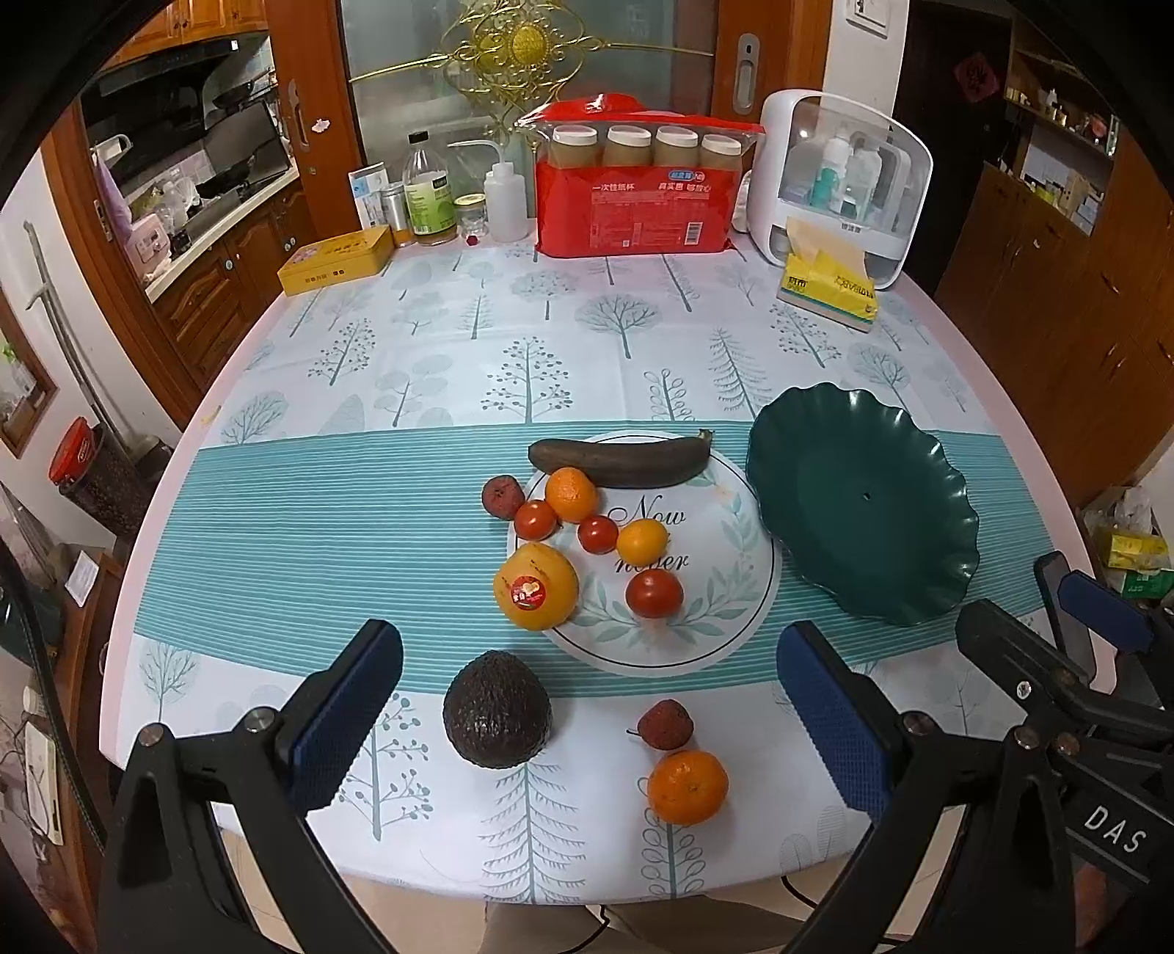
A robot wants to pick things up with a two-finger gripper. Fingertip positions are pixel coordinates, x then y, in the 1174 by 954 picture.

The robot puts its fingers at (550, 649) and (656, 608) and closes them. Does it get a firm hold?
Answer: No

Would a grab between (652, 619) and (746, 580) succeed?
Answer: No

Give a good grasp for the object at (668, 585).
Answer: [[602, 596], [703, 602]]

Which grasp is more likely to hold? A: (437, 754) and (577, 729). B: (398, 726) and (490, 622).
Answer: A

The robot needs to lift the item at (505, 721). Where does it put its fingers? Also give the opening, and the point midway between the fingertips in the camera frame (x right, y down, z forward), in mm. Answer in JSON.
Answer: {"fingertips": [[456, 773], [541, 653]], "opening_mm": 87, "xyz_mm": [-48, 121, 229]}

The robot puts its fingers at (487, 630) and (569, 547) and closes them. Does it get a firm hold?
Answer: Yes

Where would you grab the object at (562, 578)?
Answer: [[481, 610], [594, 583]]

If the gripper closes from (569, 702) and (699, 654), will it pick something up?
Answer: No

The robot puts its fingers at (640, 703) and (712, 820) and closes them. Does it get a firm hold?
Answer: Yes

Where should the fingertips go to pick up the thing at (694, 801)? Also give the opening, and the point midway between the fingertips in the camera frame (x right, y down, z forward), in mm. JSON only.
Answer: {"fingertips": [[620, 792], [718, 739]], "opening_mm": 67, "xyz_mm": [51, 158, 229]}

